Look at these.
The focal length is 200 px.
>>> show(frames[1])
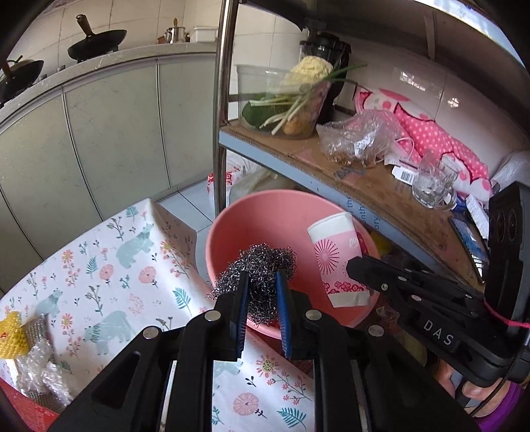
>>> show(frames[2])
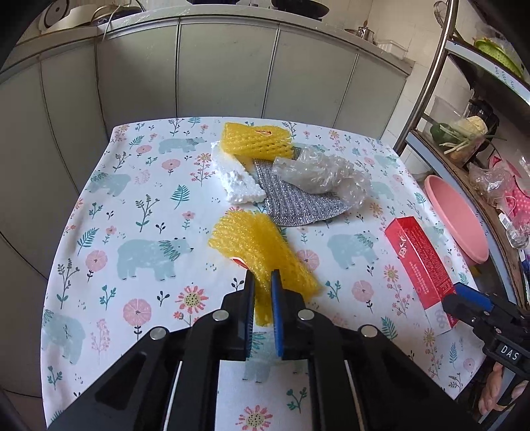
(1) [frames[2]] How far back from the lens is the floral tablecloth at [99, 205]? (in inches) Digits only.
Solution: 6.3
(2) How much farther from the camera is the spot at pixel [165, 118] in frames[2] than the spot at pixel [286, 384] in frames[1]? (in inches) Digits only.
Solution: 24.5
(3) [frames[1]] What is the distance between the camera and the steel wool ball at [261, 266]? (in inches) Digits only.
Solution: 5.3
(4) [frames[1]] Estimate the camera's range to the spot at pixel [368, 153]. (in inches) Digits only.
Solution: 12.5
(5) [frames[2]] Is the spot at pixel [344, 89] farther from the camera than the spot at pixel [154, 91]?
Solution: Yes.
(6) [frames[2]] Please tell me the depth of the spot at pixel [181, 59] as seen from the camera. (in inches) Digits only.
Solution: 22.3
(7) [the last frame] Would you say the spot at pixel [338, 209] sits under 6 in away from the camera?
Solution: No.
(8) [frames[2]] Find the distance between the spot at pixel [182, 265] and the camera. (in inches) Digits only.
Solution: 5.7
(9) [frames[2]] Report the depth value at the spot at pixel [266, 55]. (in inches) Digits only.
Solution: 24.6
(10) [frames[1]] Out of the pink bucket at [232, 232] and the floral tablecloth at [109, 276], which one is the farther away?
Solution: pink bucket
